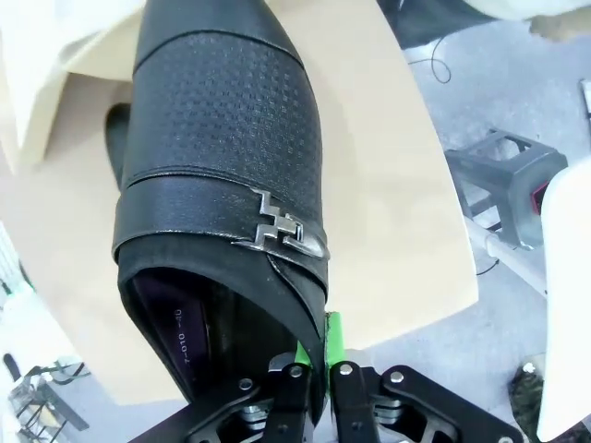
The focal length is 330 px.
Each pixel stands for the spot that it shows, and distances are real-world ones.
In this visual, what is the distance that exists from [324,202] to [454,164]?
893 millimetres

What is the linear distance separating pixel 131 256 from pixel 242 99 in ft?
0.220

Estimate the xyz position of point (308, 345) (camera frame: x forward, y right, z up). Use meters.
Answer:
(0.108, 0.005, -0.039)

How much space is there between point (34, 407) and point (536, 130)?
3.672 m

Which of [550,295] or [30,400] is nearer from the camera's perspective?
[550,295]

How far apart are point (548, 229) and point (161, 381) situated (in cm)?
56.9

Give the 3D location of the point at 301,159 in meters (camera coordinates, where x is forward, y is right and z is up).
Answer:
(0.128, 0.003, 0.028)

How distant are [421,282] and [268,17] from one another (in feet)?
1.060

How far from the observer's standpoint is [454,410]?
0.075m

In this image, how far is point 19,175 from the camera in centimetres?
35.8

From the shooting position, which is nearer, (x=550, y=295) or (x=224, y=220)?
(x=224, y=220)

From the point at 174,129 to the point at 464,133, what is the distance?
1.260m

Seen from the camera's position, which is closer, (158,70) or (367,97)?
(158,70)

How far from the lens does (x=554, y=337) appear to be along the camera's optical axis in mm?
363

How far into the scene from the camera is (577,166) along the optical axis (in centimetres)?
29.2

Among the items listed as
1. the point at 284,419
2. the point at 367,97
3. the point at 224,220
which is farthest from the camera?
the point at 367,97

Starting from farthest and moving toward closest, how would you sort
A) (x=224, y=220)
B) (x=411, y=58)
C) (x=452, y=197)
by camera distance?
(x=411, y=58) > (x=452, y=197) > (x=224, y=220)

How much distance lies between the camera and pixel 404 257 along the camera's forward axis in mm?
356

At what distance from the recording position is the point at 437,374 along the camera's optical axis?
4.748 feet

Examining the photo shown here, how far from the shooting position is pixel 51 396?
1803 mm

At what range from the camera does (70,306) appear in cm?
41.7

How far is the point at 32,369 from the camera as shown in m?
0.460

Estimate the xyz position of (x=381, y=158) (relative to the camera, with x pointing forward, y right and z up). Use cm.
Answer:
(32.5, 8.9, 7.3)
